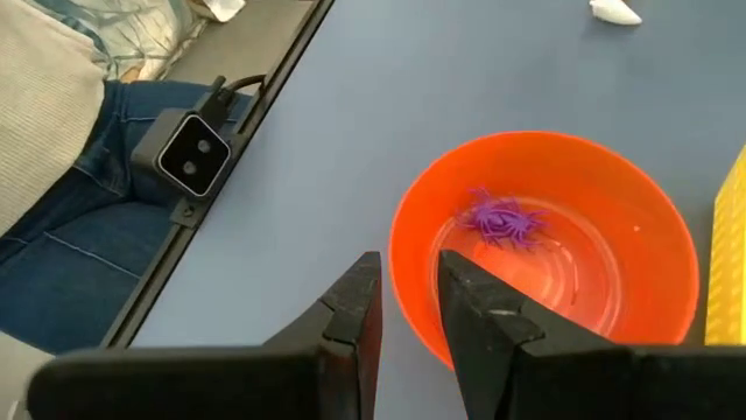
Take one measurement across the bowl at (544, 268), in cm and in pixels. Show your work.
Real size ~ 11.7 cm
Edges: (390, 261), (685, 226)
Size in pixels = sqrt((685 - 390)**2 + (261 - 226)**2) = 297 px
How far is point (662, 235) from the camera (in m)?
0.152
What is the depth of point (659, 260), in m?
0.153
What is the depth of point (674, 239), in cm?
14.6
